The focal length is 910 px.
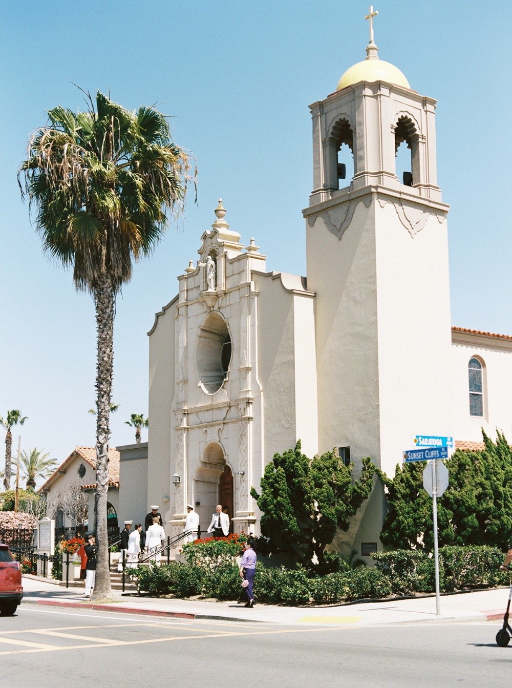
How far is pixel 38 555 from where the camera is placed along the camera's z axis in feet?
105

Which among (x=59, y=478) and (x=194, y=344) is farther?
(x=59, y=478)

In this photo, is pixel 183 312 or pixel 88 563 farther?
pixel 183 312

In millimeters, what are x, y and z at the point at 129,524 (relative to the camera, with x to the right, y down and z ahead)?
(-4114, 5851, 29656)

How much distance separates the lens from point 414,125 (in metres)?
26.5

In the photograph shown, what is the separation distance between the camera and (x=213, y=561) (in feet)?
74.6

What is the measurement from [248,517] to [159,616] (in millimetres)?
6698

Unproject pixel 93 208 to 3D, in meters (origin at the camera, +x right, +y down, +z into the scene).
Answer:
(-4.33, -3.61, 24.41)

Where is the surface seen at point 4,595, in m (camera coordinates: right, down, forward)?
(-4.98, 4.96, 18.06)

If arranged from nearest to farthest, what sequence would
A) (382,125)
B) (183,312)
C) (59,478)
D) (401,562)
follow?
1. (401,562)
2. (382,125)
3. (183,312)
4. (59,478)

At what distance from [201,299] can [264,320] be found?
3.31 m

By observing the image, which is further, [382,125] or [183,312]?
[183,312]

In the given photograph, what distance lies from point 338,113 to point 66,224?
8.44 meters

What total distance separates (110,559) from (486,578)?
13030mm

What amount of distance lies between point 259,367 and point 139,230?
17.0 feet

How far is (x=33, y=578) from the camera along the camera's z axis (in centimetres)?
3128

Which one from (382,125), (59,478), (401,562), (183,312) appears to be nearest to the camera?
(401,562)

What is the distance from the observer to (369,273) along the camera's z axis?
2436 centimetres

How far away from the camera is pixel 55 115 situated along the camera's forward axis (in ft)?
80.4

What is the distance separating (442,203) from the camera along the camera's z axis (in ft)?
86.3

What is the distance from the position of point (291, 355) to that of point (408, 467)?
454cm

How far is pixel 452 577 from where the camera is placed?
21.2 metres

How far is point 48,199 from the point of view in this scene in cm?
2492
